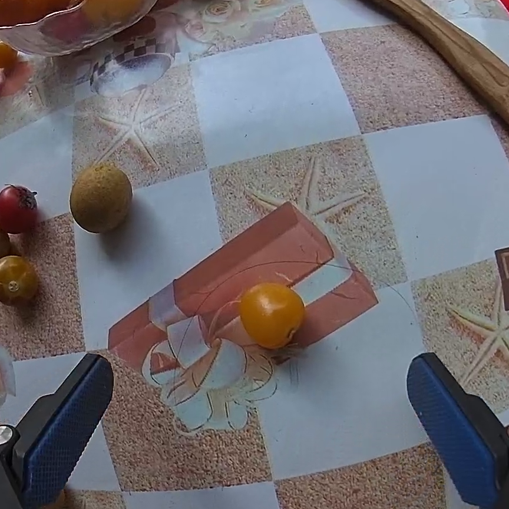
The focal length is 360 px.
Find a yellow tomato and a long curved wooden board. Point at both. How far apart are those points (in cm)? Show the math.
Yellow tomato: pixel (269, 309), depth ≈ 11.4 cm
Long curved wooden board: pixel (508, 96), depth ≈ 12.5 cm
Gap in the image plane ≈ 14.3 cm
Depth gap = 12.5 - 11.4 = 1.1 cm
Total distance = sqrt(gap in the image plane^2 + depth gap^2) = sqrt(14.3^2 + 1.1^2) = 14.3 cm
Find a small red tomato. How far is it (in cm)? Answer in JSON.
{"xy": [14, 208], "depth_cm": 13.4}
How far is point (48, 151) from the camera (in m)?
0.159
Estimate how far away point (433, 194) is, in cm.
13.3
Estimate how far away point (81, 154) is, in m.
0.156
